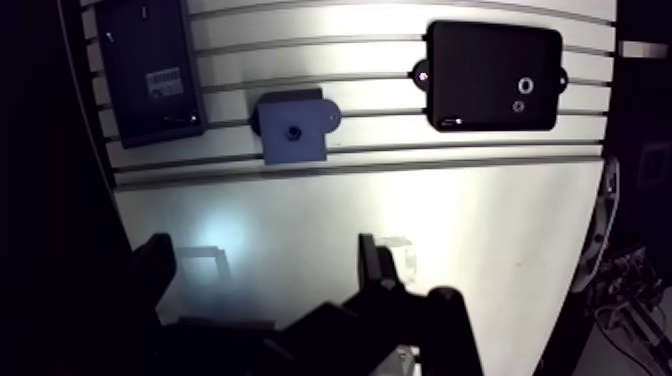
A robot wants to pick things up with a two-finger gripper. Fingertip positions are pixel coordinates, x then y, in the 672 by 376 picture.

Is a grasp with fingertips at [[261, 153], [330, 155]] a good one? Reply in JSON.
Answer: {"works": true}

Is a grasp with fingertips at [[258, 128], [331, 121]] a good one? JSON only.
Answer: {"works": true}

